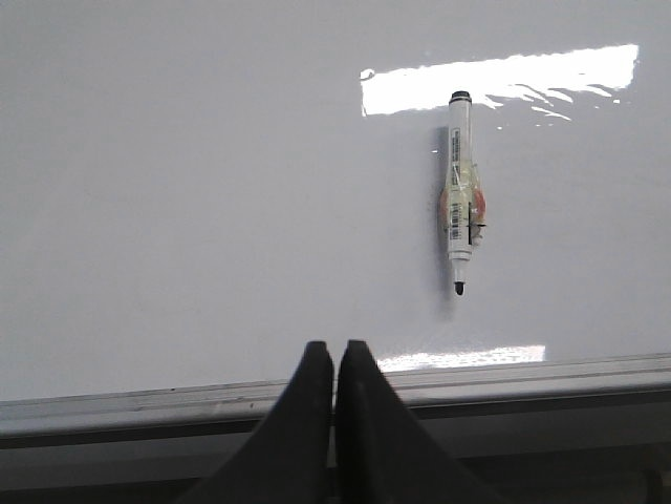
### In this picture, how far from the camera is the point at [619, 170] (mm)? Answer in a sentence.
Along the camera's viewing axis, the point at [619, 170] is 358 mm out.

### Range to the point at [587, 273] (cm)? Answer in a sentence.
The range from the camera to the point at [587, 273] is 33.7 cm.

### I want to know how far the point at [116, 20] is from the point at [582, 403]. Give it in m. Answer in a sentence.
The point at [116, 20] and the point at [582, 403] sit about 0.418 m from each other.

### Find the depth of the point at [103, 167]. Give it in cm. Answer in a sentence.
Along the camera's viewing axis, the point at [103, 167] is 36.2 cm out.

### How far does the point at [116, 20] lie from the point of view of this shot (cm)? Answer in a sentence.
From the viewpoint of this photo, the point at [116, 20] is 39.4 cm away.

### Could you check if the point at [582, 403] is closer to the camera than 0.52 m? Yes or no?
Yes

